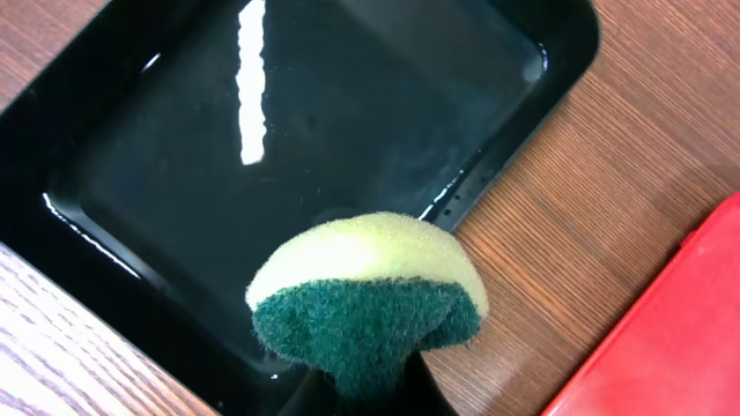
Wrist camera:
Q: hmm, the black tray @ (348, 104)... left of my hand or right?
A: left
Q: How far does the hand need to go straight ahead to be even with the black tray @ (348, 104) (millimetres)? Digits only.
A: 149
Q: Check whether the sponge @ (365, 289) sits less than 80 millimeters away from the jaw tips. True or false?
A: true
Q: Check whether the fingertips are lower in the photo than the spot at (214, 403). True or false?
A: false
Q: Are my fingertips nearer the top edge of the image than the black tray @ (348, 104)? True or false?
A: false
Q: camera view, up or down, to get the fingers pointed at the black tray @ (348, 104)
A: up
